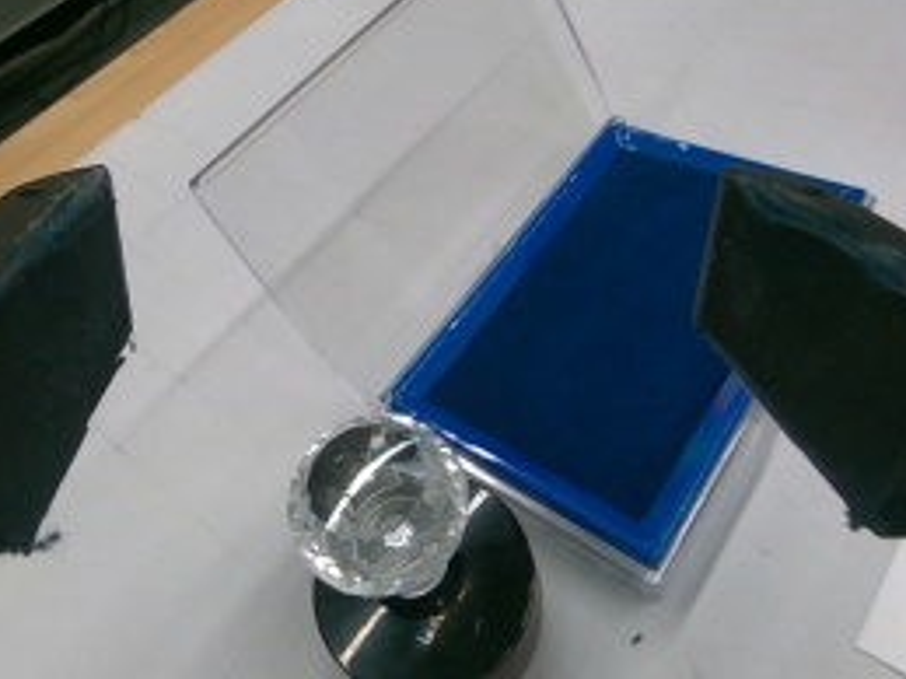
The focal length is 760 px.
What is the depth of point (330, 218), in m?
0.212
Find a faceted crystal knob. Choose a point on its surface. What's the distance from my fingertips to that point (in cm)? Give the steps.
Where the fingertips would meet: at (408, 227), depth ≈ 10.8 cm
Faceted crystal knob: at (376, 505), depth ≈ 13.8 cm
Forward = object depth - fingertip depth = 13.8 - 10.8 = 3.0 cm
Right of the fingertips ≈ -0.5 cm
Down from the fingertips ≈ 4.9 cm
Distance = sqrt(forward^2 + right^2 + down^2) = sqrt(3.0^2 + (-0.5)^2 + 4.9^2) = 5.8 cm
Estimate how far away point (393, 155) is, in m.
0.225
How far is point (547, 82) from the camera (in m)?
0.258
